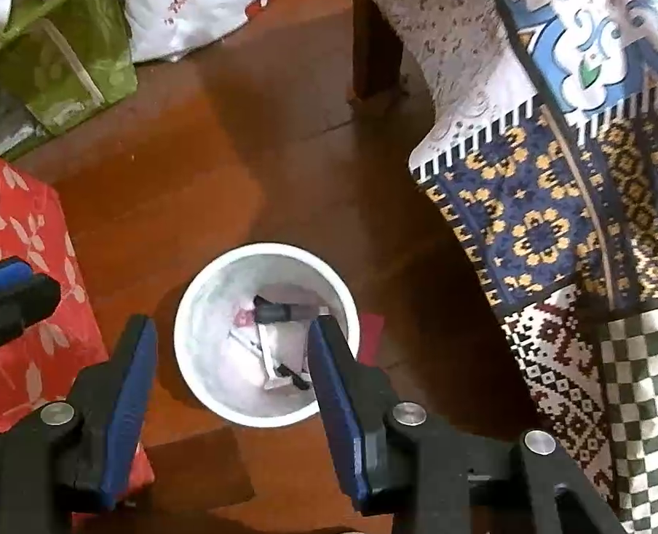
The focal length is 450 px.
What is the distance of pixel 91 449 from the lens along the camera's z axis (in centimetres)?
6.6

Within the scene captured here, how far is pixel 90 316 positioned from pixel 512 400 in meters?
0.641

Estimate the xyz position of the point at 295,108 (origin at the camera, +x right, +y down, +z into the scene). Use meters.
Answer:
(-0.048, -0.253, 0.690)

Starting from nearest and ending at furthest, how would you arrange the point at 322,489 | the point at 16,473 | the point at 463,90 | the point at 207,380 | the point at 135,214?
the point at 16,473
the point at 463,90
the point at 207,380
the point at 322,489
the point at 135,214

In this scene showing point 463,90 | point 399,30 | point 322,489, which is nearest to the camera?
point 463,90

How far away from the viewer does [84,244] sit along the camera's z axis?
2.140 ft

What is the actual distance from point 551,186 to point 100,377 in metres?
0.267

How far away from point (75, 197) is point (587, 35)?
2.448ft

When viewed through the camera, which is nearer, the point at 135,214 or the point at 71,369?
the point at 71,369

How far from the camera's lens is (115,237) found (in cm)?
65.4

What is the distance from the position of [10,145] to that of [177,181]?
0.353 metres

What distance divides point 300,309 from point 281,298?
0.029 m

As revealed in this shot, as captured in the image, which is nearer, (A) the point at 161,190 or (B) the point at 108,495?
(B) the point at 108,495

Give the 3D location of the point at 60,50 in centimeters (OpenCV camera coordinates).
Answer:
(-38.6, -32.0, 51.9)

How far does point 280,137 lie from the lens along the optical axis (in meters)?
0.681

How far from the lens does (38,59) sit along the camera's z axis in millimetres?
508

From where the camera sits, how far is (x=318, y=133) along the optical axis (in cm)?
68.2

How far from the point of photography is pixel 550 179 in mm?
254

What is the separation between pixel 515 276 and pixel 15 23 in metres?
0.568

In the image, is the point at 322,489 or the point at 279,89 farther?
the point at 279,89

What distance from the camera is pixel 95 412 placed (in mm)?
73

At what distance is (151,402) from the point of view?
0.604 meters

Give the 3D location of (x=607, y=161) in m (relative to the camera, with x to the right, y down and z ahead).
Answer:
(0.177, -0.057, 0.234)
